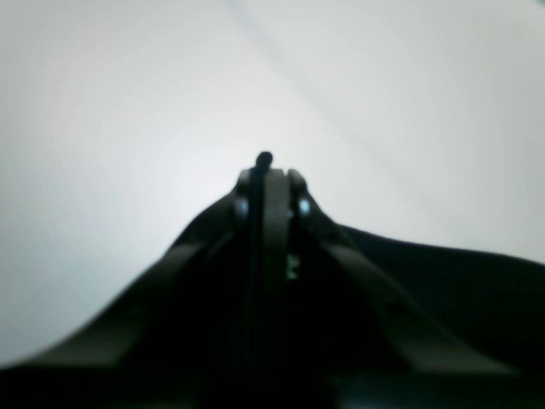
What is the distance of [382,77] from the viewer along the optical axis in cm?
23.1

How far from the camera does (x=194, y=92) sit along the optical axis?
20.1cm

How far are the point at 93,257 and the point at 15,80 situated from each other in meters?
0.115

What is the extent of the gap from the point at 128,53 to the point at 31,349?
0.179m

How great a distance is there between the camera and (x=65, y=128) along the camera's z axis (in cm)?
18.0

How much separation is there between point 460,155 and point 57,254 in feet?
0.893

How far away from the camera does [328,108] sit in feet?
0.707

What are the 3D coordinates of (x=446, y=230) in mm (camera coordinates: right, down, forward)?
(119, 18, 214)

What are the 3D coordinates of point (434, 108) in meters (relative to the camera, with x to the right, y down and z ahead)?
(0.121, -0.072, 0.235)

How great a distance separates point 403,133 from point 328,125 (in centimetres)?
5.6

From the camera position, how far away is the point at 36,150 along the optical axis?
0.569 ft

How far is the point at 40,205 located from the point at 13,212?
13mm

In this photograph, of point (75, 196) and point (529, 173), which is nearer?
point (75, 196)

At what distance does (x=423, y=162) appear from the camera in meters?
0.223

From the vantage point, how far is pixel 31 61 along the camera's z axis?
0.180 metres

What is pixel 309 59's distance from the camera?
0.726ft

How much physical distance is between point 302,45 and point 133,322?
221mm

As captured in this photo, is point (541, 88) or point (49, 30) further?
point (541, 88)

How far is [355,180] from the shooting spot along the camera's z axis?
0.208m

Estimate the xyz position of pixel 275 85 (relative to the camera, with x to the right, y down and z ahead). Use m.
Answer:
(0.002, -0.081, 0.212)

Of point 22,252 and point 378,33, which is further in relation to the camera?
point 378,33
